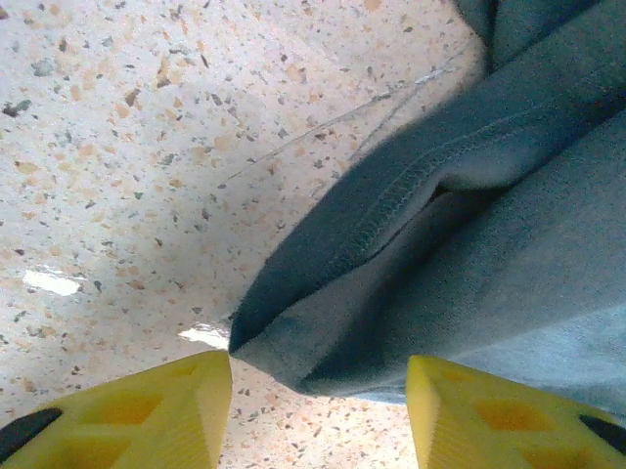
**distance from camera to the t-shirt at (x=421, y=254) in mm? Number only.**
122

**From the viewpoint of this shot, is the point at (x=182, y=350) under 200 mm away? Reply YES or NO.**
YES

**Estimate the distance that separates the t-shirt at (x=421, y=254) and the point at (x=182, y=350). Use mm. Number only.**
81

**Give the 3D distance separating the point at (x=353, y=98) and the point at (x=496, y=19). Use mm. Number only.**
51

**Is the distance from the camera to the point at (x=523, y=439) smaller than the distance from the camera to the point at (x=353, y=98)? Reply YES or NO.**
YES

**Given the point at (x=496, y=19) and the point at (x=498, y=411), return the one farther from the camera.**
point at (x=496, y=19)

**Distance from the point at (x=237, y=218) to the point at (x=498, y=411) in mm? Number only.**
80

**How far from the point at (x=425, y=16) is the point at (x=523, y=439) in mm? Number only.**
109

